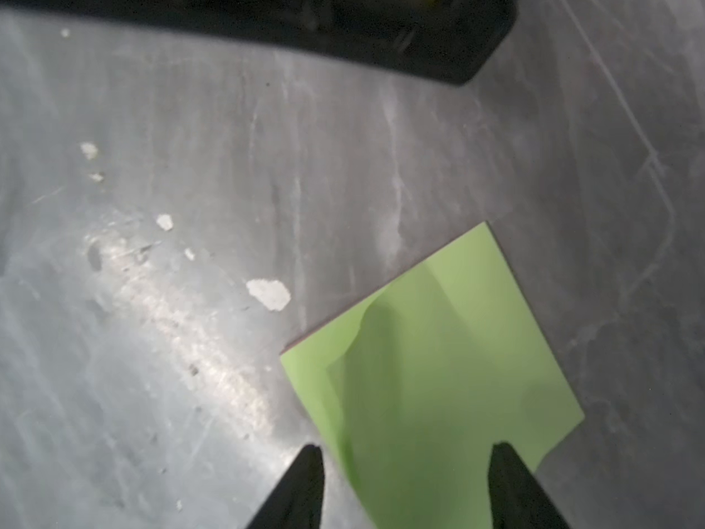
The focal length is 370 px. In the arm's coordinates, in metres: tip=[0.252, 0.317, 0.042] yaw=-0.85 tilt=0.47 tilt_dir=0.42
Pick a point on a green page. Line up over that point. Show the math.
Green page: at (429, 376)
Going straight down, the gripper lands at: (385, 415)
Gap right in the image ≈ 0.015 m
Gap up in the image ≈ 0.012 m
Image right, in the arm's axes = (cos(yaw), sin(yaw)) = (cos(-0.85), sin(-0.85)) = (0.660, -0.751)
Image up, in the arm's axes = (-sin(yaw), cos(yaw)) = (0.751, 0.660)
Move = gap right × image right + gap up × image up = 0.015 × (0.660, -0.751) + 0.012 × (0.751, 0.660) = (0.019, -0.003) m
New position = tip + move = (0.252, 0.317) + (0.019, -0.003) = (0.271, 0.314) m
Length of the move = √(0.019² + (-0.003)²) = 0.019 m
Lined up before moving (within 0.02 m)? 0.019 < 0.02, so yes
